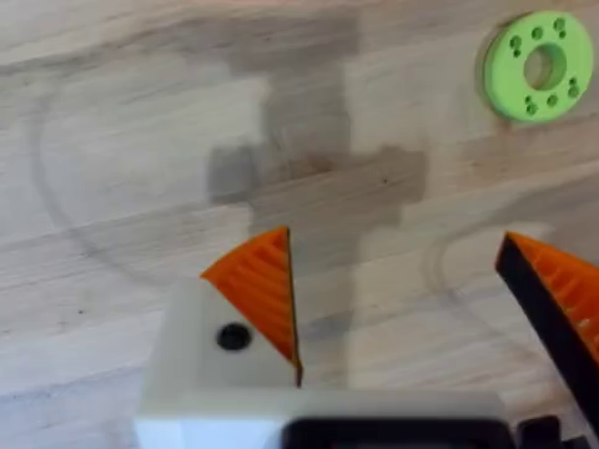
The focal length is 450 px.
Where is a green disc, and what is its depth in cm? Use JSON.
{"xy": [548, 31], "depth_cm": 36.9}
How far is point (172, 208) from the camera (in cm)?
39.4
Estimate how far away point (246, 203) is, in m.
0.400
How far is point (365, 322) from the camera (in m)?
0.443
